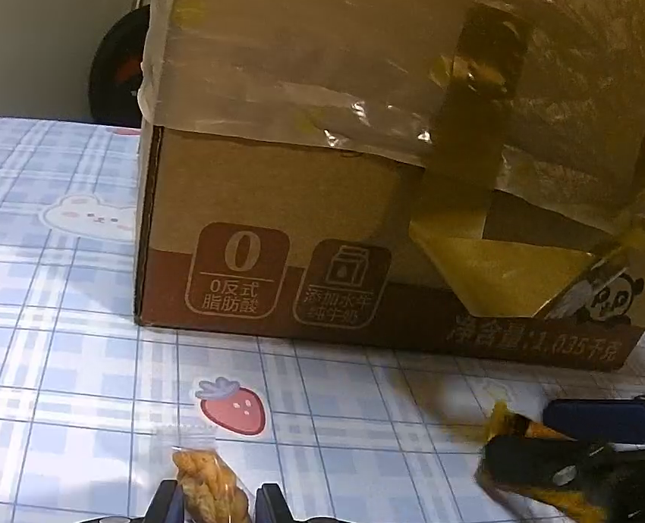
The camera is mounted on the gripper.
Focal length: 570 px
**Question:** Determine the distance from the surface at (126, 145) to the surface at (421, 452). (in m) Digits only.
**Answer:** 0.326

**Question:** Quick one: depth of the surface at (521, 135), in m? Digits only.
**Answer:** 0.218

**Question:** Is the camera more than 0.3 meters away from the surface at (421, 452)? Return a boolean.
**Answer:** False

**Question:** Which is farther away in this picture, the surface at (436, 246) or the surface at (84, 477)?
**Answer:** surface at (436, 246)

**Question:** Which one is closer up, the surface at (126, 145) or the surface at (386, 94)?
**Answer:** surface at (386, 94)

